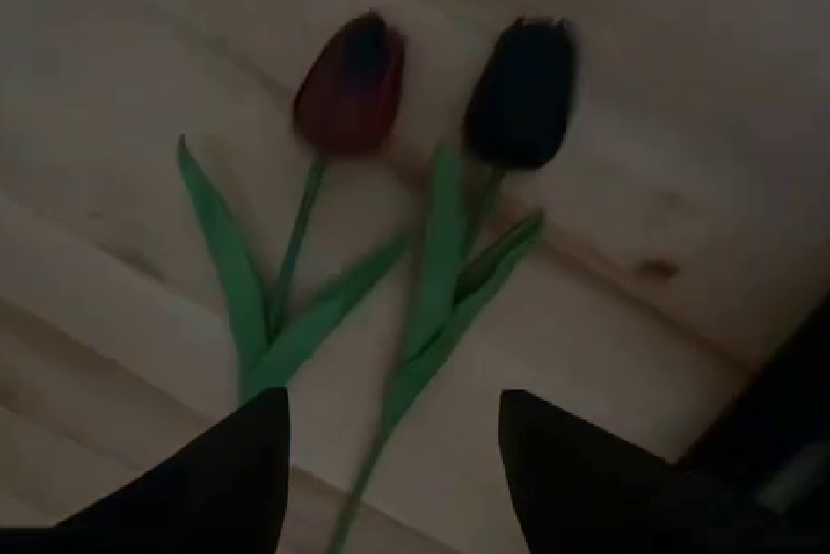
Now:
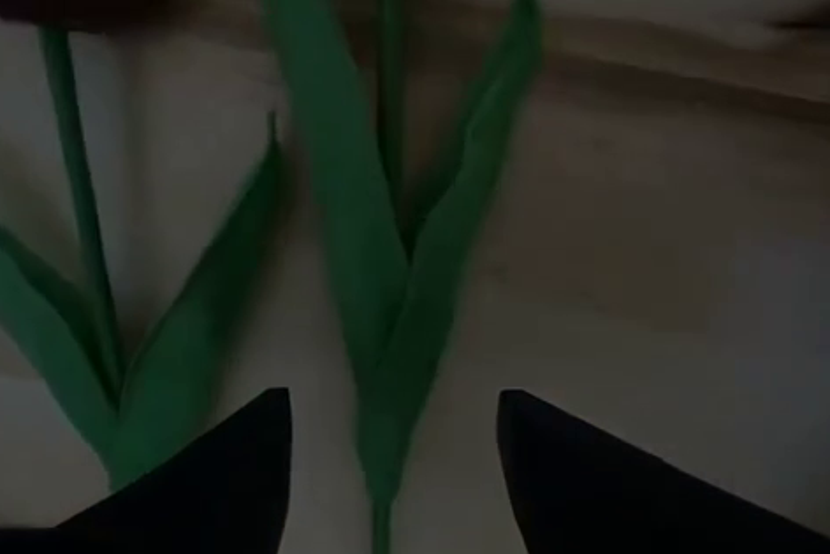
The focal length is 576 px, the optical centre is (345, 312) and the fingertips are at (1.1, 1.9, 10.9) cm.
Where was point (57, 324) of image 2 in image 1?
[255, 291]
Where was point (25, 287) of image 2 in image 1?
[247, 266]
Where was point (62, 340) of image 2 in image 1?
[253, 299]
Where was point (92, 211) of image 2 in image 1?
[299, 241]
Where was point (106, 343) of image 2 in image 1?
[275, 308]
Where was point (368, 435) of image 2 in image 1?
[390, 389]
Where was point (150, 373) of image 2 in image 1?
[294, 330]
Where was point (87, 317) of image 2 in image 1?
[267, 290]
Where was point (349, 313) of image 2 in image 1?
[407, 328]
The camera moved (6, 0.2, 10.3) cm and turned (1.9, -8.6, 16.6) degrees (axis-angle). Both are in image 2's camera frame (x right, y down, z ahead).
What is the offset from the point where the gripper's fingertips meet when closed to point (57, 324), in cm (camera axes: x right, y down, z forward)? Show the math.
Match in image 1: (255, 291)
Lens distortion: small
With the camera's turn undone = (255, 291) rotated by (-1.9, 8.6, -16.6) degrees = (342, 324)
Shift in x = 342 - 57 = 285 px
Pixels from centre = 342 - 345 = -3 px
Depth = (focal length * move right - pixels from centre * move ahead) / shift = (576 * 6 - (-3) * 10.3) / 285 = (3456 - (-30.9)) / 285 = 3486.9 / 285 = 12.2 cm
Right of the camera = (x - centre x) * depth / focal length = (57 - 345) * 12.2 / 576 = -6.1 cm
Down from the camera = (y - centre y) * depth / focal length = (324 - 312) * 12.2 / 576 = 0.3 cm
Offset = (right, down, depth) - fingertips = (-6.1, 0.3, 12.2) - (1.1, 1.9, 10.9) = (-7.2, -1.6, 1.3) cm
Is that point where the fingertips would close? no
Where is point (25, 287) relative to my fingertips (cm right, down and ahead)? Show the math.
Match in image 1: (247, 266)
Lens distortion: small
With the camera's turn undone = (247, 266) rotated by (-1.9, 8.6, -16.6) degrees = (327, 303)
Shift in x = 327 - 25 = 302 px
Pixels from centre = 327 - 345 = -18 px
Depth = (focal length * move right - pixels from centre * move ahead) / shift = (576 * 6 - (-18) * 10.3) / 302 = (3456 - (-185.4)) / 302 = 3641.4 / 302 = 12.1 cm
Right of the camera = (x - centre x) * depth / focal length = (25 - 345) * 12.1 / 576 = -6.7 cm
Down from the camera = (y - centre y) * depth / focal length = (287 - 312) * 12.1 / 576 = -0.5 cm
Offset = (right, down, depth) - fingertips = (-6.7, -0.5, 12.1) - (1.1, 1.9, 10.9) = (-7.8, -2.4, 1.2) cm
Is that point where the fingertips would close? no
